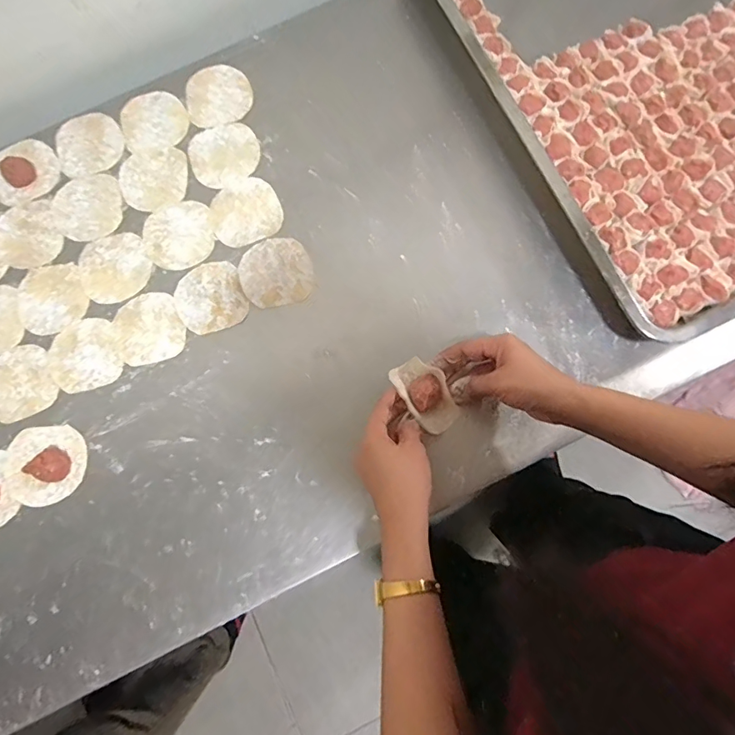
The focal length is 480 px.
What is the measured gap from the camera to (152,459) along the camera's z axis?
50.5 centimetres

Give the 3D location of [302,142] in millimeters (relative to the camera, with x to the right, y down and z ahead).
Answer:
(-77, -265, 566)

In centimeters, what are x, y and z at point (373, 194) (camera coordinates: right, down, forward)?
(0.7, -19.9, 55.2)

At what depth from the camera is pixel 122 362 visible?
520 millimetres

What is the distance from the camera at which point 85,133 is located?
57.6 cm

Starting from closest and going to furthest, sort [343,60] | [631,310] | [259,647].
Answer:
[631,310] < [343,60] < [259,647]

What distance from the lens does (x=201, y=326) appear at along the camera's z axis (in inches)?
20.73

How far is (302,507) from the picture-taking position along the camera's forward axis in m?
0.484

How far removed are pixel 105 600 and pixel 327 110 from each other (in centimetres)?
58.9

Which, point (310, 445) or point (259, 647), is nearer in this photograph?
point (310, 445)

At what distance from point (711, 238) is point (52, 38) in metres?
0.766

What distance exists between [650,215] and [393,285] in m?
0.273

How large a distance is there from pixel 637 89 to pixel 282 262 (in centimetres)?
43.3

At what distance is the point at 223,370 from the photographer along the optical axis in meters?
0.519

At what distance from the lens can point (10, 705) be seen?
45.9 centimetres

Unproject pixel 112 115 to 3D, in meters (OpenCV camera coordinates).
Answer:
(-0.307, -0.304, 0.580)

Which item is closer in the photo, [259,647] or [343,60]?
[343,60]

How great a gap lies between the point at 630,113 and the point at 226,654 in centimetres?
131.3

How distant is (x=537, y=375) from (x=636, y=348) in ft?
0.529

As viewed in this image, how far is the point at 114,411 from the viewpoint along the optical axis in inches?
20.08

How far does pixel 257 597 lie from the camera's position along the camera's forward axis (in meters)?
0.465

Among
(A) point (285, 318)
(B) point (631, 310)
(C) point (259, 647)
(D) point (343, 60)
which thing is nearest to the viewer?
(B) point (631, 310)
